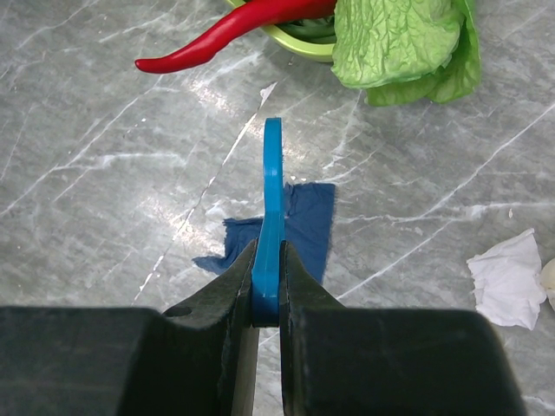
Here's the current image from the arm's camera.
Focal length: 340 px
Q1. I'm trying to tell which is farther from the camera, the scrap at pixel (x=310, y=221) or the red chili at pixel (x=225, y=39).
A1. The scrap.

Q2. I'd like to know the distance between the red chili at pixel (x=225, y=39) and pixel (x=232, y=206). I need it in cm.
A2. Around 16 cm.

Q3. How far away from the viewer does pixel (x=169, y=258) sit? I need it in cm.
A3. Around 36 cm.

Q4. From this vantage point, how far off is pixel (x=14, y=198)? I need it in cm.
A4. Around 39 cm.

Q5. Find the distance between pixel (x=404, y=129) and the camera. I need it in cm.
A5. Around 33 cm.

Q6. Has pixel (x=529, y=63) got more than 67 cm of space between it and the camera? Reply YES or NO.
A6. NO.

